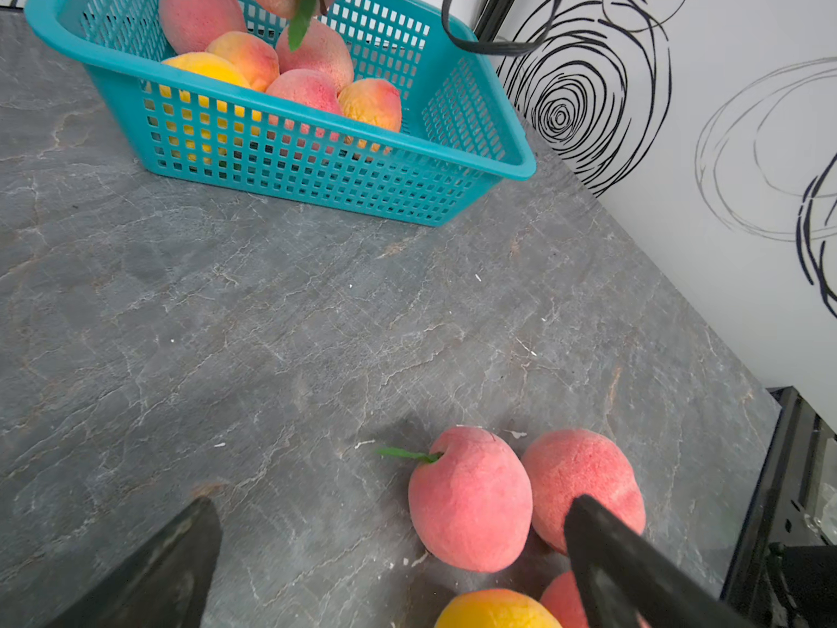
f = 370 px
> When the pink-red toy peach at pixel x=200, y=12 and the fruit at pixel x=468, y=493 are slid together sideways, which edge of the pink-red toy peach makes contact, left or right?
right
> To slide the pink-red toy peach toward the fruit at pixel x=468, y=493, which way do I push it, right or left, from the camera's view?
right
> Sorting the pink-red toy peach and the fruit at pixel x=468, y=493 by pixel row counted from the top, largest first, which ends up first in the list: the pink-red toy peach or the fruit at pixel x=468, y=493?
the fruit
